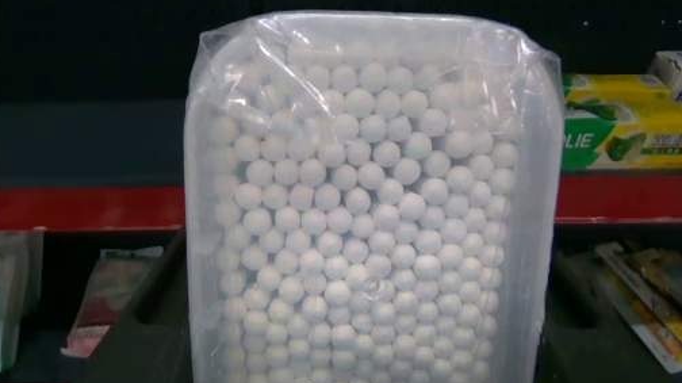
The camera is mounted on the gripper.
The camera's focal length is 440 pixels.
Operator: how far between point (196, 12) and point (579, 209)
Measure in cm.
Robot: 50.4 centimetres
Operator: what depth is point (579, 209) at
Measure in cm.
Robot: 38.1 centimetres
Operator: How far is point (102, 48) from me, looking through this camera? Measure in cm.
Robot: 60.1 centimetres
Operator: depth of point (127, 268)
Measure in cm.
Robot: 77.9 centimetres
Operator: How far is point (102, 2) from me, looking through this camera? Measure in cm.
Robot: 57.2 centimetres
